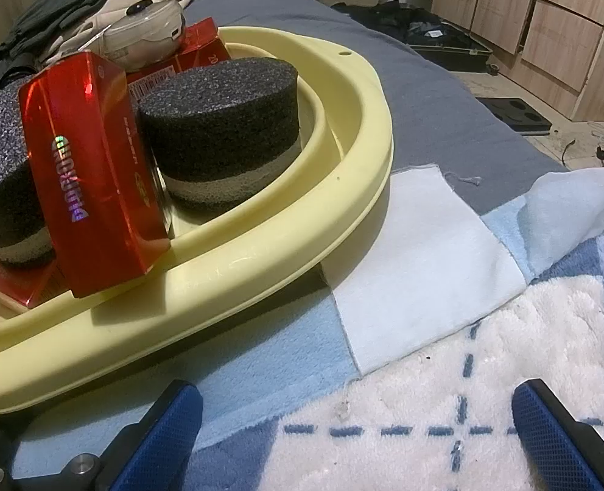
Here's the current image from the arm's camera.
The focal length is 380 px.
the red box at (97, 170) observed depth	75mm
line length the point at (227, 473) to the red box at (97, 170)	84mm
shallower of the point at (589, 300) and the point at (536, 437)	the point at (536, 437)
